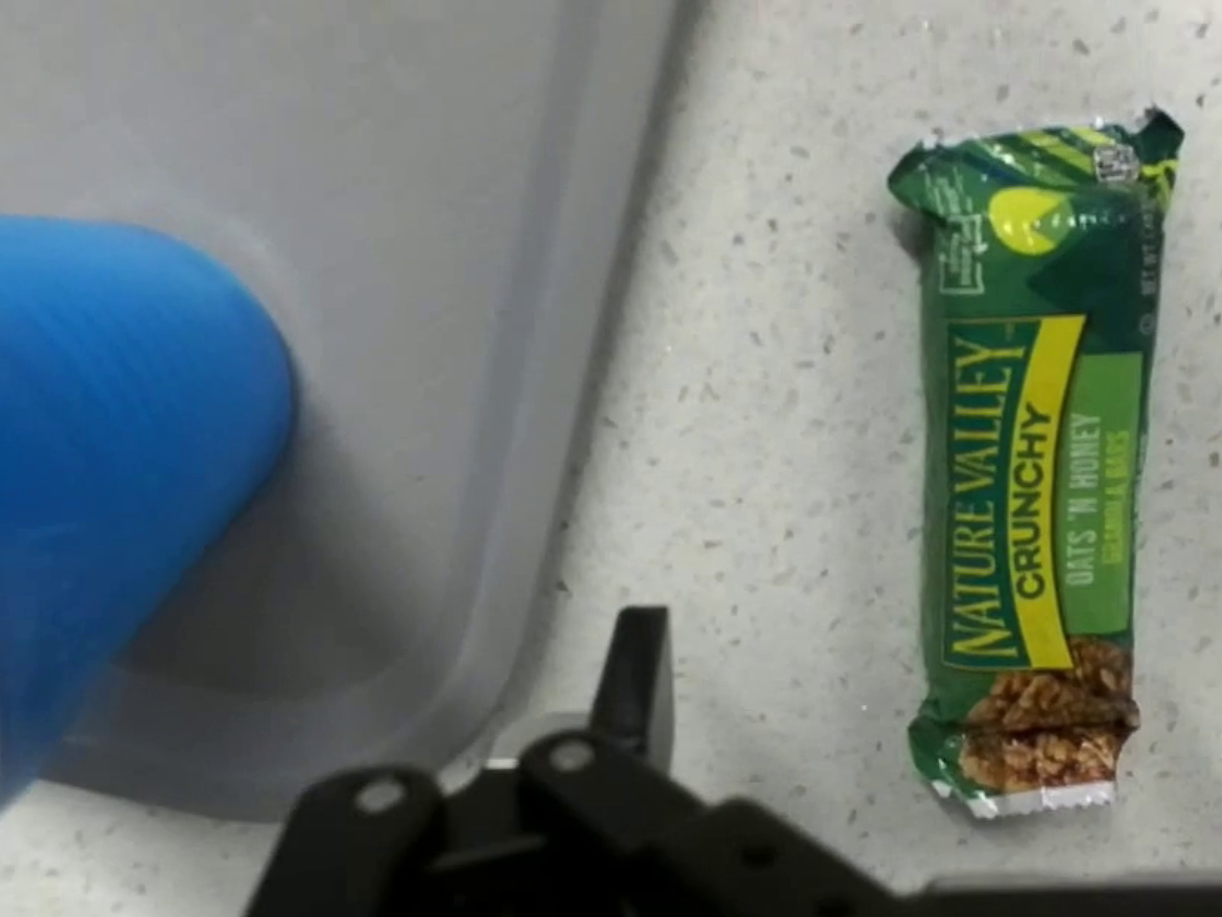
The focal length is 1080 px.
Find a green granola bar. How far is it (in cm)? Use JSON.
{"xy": [1042, 202], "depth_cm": 17.9}
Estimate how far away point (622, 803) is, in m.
0.10
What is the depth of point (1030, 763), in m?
0.21
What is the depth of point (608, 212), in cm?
18.5
